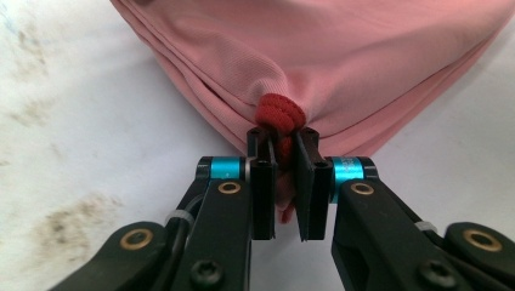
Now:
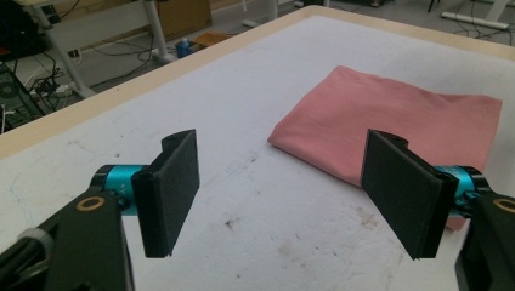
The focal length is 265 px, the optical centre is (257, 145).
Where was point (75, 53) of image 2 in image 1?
out of view
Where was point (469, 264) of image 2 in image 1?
on the gripper
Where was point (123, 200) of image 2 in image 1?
on the gripper
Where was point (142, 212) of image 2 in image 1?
on the gripper
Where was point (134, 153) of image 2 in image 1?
out of view
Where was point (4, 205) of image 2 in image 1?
out of view
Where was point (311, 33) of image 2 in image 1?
out of view
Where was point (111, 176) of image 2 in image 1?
on the gripper
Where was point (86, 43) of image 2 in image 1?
out of view
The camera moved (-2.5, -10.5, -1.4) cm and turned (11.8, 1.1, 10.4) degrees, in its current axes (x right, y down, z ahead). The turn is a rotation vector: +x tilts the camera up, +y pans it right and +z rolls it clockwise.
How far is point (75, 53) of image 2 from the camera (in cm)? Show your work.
Match in image 1: out of view, so can't triangulate
Depth ≈ 198.0 cm
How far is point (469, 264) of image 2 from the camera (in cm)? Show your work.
Match in image 1: it moves with the camera, so can't triangulate
Depth ≈ 6.8 cm
